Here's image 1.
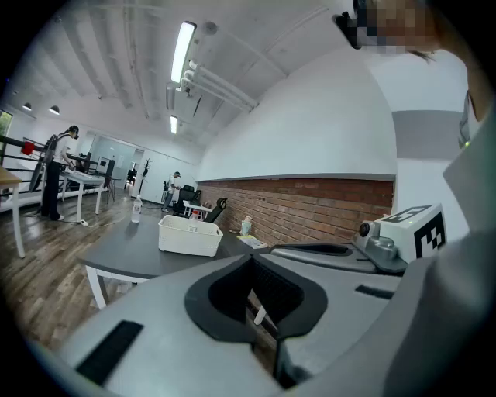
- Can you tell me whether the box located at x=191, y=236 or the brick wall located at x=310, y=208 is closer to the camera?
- The box
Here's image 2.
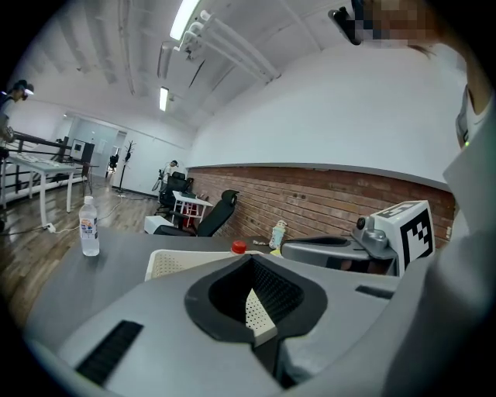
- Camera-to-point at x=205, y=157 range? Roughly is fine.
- 2.5 m
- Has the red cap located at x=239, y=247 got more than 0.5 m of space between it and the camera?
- No
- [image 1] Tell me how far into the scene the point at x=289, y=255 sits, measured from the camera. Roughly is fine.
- 0.1 m
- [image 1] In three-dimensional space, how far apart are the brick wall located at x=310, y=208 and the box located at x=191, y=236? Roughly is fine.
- 0.8 m
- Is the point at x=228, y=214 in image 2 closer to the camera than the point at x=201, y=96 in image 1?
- Yes
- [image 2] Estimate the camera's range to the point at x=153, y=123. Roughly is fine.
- 3.1 m
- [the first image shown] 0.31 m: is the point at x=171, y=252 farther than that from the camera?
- Yes
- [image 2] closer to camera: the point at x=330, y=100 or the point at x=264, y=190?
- The point at x=330, y=100
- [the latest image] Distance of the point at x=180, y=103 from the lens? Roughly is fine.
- 2.7 m
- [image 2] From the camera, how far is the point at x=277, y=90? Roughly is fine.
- 1.2 m
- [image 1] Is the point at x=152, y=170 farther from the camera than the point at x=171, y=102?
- Yes
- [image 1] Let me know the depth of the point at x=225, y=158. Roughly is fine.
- 2.3 m
